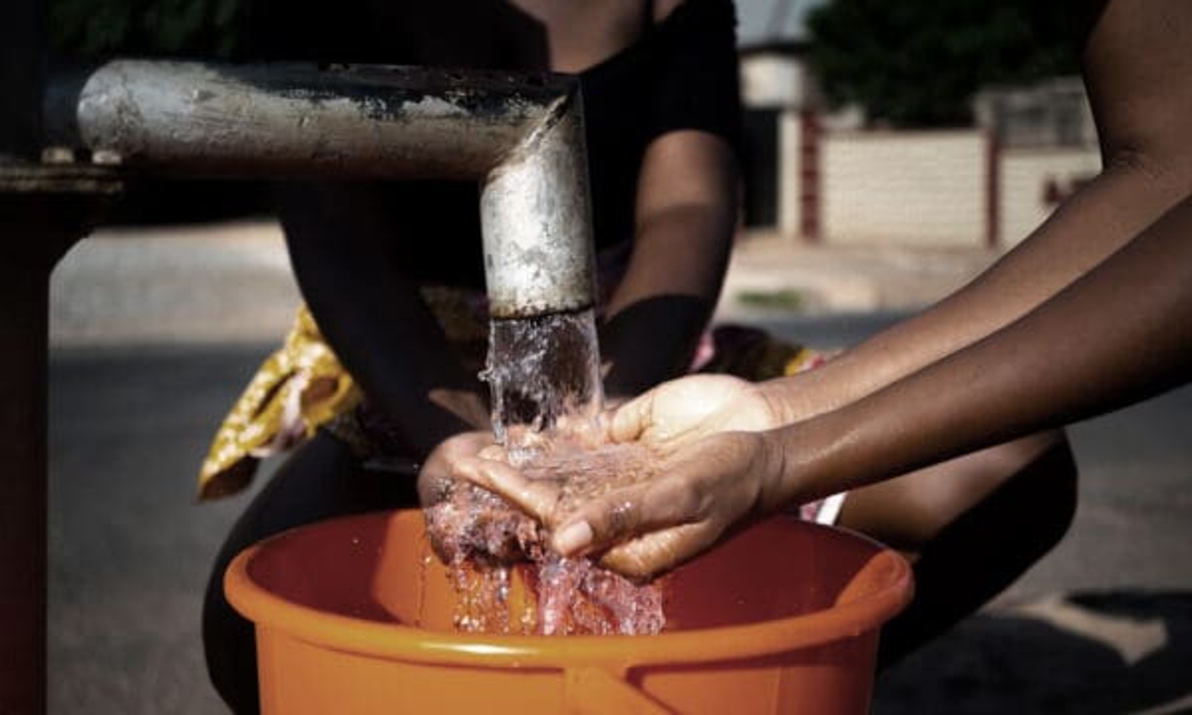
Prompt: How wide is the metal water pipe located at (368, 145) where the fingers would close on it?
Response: 0.06 m.

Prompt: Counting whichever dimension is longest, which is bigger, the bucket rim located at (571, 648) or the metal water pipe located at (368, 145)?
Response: The bucket rim.

